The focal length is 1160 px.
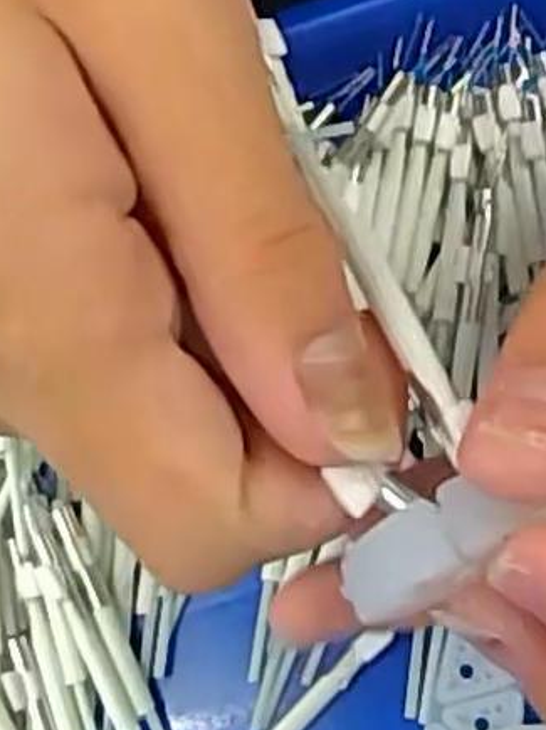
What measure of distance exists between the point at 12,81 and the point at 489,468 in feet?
0.241

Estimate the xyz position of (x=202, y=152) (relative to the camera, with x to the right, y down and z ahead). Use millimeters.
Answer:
(-9, -27, 149)

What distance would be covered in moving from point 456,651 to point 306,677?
33 millimetres

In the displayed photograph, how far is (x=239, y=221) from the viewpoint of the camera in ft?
0.483

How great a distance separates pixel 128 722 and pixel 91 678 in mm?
12

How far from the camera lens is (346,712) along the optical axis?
24.9 cm

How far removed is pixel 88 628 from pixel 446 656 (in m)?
0.078

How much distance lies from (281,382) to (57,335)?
0.028 meters

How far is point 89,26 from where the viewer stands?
0.499ft

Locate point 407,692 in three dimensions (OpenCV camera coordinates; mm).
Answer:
(29, 71, 247)

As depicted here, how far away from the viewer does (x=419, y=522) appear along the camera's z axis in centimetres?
14.5

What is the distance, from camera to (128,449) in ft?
0.472

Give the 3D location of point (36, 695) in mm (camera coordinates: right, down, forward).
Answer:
(-51, 72, 251)

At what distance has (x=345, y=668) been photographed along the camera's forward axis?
0.813 feet

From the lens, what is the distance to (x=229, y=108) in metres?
0.151

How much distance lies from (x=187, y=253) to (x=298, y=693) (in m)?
0.132

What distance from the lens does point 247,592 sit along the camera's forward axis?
0.257 meters

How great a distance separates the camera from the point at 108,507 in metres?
0.151
